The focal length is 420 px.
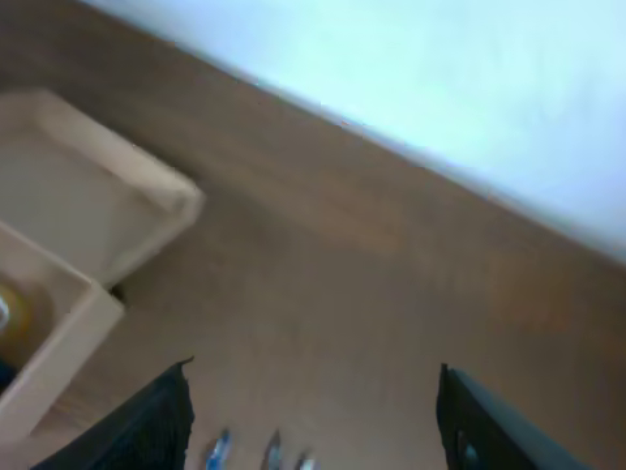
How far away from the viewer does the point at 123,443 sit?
0.063 metres

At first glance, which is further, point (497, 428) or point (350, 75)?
point (350, 75)

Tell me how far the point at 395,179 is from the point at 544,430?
0.333m

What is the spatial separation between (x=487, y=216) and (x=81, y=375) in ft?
1.607

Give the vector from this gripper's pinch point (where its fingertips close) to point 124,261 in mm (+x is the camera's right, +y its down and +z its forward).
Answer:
(-168, -11, 282)

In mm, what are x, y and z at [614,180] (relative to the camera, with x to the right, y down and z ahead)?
(333, -60, 459)

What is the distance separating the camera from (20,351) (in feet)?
1.267

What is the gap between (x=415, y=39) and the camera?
393 mm

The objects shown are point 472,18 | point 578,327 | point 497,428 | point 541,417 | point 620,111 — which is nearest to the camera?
point 497,428

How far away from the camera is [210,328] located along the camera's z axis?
429mm

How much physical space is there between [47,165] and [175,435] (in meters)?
0.448

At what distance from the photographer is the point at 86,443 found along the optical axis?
0.062m

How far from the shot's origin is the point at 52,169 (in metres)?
0.438

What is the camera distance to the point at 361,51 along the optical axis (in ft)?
1.409

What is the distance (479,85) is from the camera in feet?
1.353

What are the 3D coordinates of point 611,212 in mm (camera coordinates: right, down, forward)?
(364, -28, 509)

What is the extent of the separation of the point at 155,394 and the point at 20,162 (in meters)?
0.443

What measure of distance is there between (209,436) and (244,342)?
0.299 feet

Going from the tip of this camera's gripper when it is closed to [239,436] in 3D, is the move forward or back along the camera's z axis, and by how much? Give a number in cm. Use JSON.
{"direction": "forward", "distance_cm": 30.7}

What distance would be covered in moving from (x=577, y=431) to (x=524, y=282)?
17.5 cm

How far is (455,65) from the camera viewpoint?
0.401 m

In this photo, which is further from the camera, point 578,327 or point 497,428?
point 578,327

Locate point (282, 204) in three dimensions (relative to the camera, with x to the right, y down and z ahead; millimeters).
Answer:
(-35, -35, 490)

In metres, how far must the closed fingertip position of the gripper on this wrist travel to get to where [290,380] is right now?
0.353

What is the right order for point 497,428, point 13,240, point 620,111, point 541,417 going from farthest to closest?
point 541,417 → point 13,240 → point 620,111 → point 497,428

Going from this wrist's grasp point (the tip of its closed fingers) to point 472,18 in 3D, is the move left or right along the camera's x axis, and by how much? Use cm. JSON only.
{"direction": "right", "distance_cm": 13.4}
